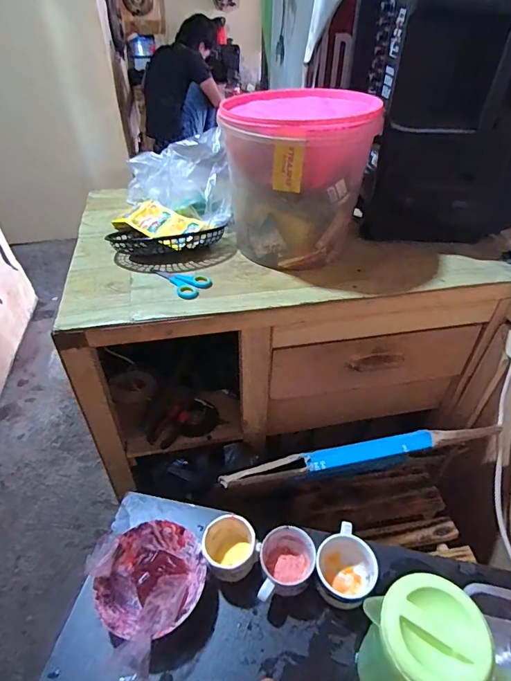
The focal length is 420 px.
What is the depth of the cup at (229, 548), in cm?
62.9
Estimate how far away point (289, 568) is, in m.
0.58
